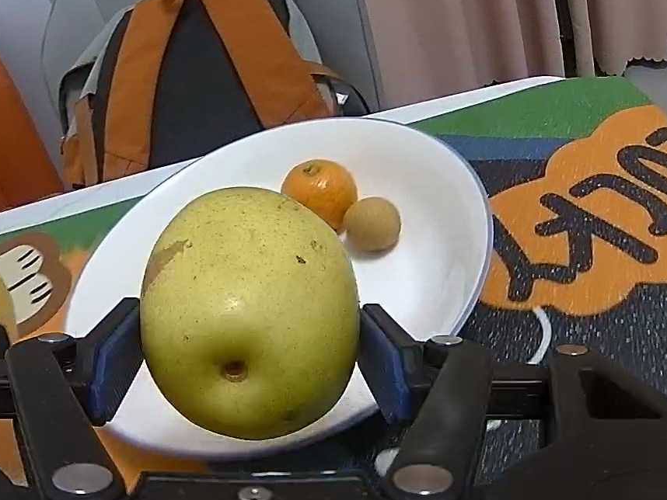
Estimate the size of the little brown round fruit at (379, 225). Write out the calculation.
True span ≈ 2.9 cm
Opposite edges: (342, 225), (402, 225)
Span in pixels = 402 - 342 = 60 px
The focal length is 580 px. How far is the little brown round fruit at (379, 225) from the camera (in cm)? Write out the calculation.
Distance = focal length × true span / span in pixels = 580 × 2.9 / 60 = 28.0 cm
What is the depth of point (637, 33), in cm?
133.1
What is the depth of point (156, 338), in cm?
11.4
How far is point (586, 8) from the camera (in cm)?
130.0
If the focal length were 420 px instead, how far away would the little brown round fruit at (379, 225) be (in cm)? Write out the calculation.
Distance = focal length × true span / span in pixels = 420 × 2.9 / 60 = 20.3 cm
